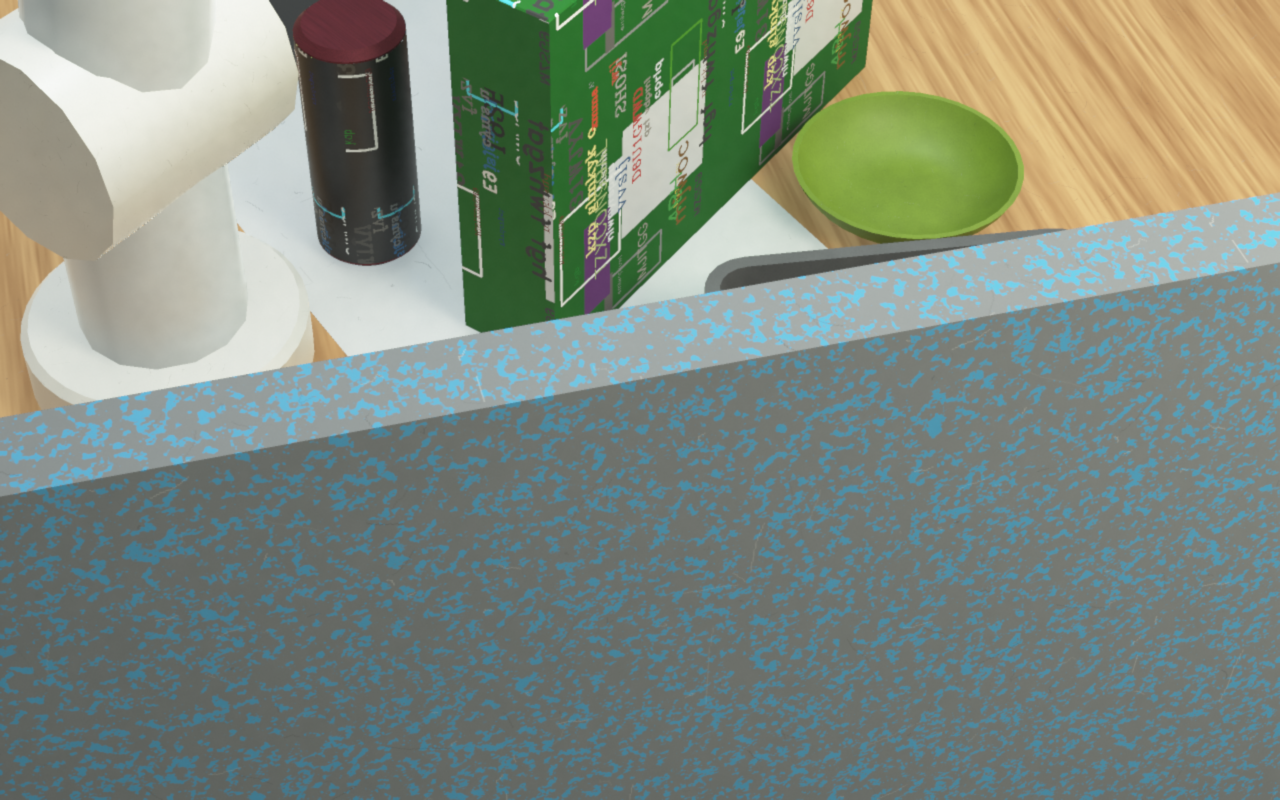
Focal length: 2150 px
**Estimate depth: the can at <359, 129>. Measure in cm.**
101.9 centimetres.

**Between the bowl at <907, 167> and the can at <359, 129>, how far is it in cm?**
30.1 centimetres.

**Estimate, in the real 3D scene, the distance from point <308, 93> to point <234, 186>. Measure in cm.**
13.2 centimetres.

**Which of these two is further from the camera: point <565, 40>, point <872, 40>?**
Point <872, 40>.

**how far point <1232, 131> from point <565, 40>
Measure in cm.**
44.4 centimetres.

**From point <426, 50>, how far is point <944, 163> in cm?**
30.0 centimetres.

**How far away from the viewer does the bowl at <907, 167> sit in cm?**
114.1 centimetres.

